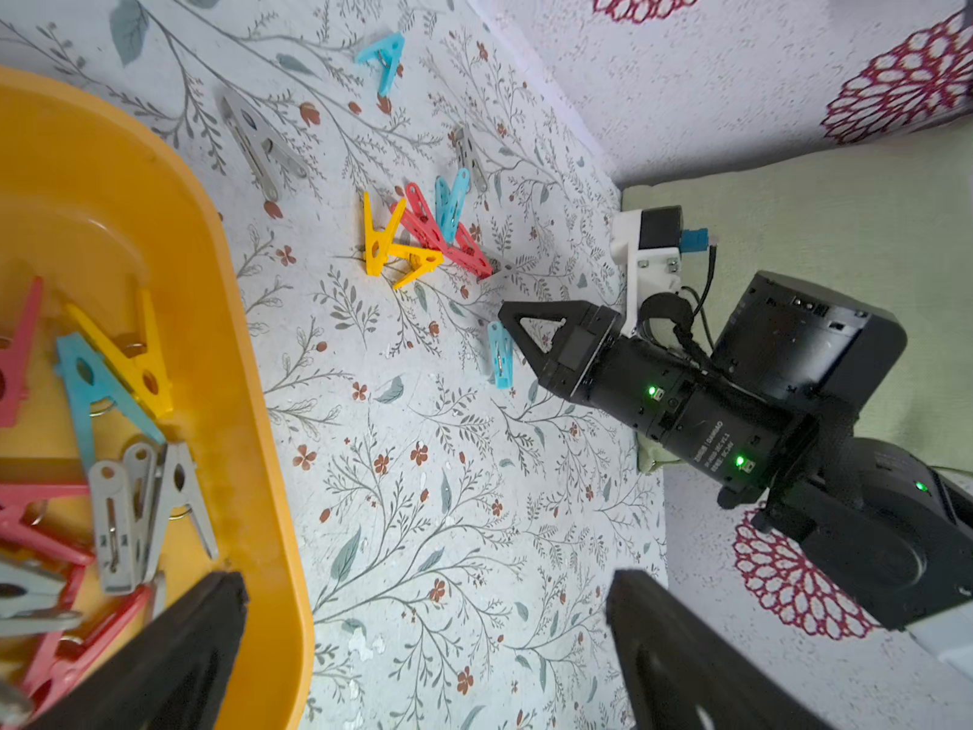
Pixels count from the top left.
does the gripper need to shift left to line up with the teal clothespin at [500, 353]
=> No
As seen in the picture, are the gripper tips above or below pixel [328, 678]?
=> Above
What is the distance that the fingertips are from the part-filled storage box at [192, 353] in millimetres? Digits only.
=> 152
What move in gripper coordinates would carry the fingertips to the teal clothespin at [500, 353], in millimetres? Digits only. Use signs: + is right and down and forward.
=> 61, 79, 284
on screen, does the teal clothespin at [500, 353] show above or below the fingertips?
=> Above
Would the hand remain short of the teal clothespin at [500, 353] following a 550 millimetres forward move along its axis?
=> No
